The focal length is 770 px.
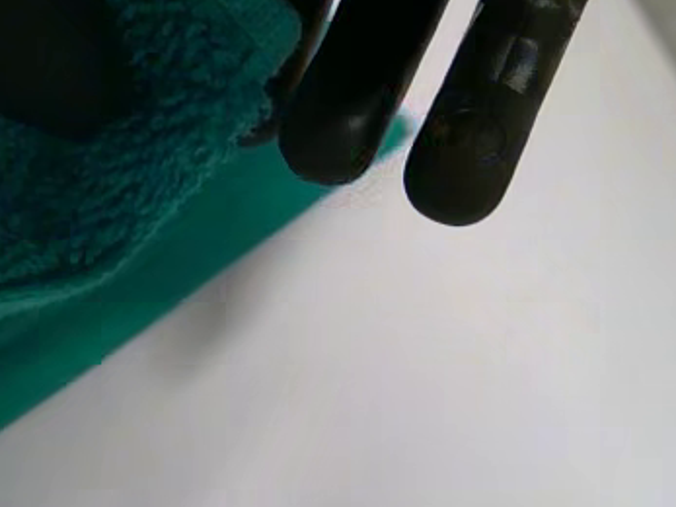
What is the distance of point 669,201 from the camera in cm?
50.0

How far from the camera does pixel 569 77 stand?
18.33 inches

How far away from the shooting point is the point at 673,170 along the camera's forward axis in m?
0.521

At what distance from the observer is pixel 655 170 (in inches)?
19.75

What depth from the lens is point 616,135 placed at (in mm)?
479

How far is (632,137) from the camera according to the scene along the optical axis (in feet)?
1.618
